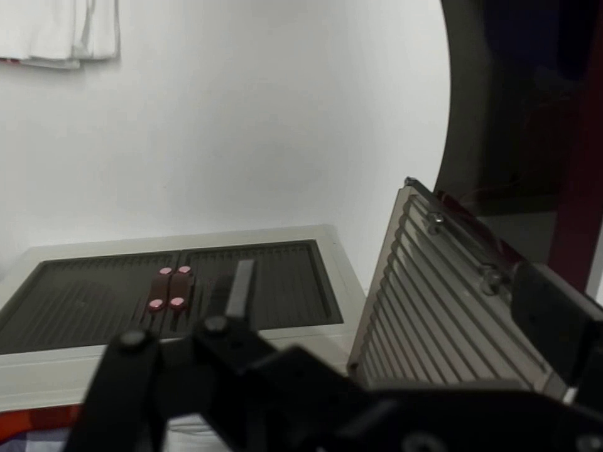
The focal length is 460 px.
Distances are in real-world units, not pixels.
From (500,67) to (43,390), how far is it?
1397 mm

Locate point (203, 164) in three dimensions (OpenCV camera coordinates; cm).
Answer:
(-13.8, -8.8, 65.2)

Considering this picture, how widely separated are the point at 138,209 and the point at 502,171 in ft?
4.04

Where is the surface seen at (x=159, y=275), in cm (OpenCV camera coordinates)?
(-18.5, 6.5, 60.0)

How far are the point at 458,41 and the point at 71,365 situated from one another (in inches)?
50.85

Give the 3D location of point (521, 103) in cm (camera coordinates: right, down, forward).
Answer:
(67.3, -37.7, 141.7)

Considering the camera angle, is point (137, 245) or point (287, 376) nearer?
point (287, 376)

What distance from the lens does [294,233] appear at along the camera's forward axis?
0.69m

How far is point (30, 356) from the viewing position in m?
0.48

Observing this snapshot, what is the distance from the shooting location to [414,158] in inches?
26.89

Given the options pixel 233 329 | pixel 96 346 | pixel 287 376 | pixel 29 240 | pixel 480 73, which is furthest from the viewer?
pixel 480 73

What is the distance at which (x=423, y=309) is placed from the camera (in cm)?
34.7

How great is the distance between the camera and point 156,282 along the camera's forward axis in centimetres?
58.7

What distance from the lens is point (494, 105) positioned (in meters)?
1.41

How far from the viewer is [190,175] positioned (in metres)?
0.66

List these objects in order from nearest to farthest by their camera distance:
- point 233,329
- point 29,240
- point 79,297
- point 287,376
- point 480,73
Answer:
point 287,376
point 233,329
point 79,297
point 29,240
point 480,73

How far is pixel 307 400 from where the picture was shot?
0.09m

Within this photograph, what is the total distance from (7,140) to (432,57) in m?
0.58

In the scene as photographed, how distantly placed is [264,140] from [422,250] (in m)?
0.36

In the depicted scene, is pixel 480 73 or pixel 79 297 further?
pixel 480 73

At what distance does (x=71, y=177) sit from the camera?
2.099 ft

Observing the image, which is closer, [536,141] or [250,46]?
[250,46]

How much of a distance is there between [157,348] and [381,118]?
593mm
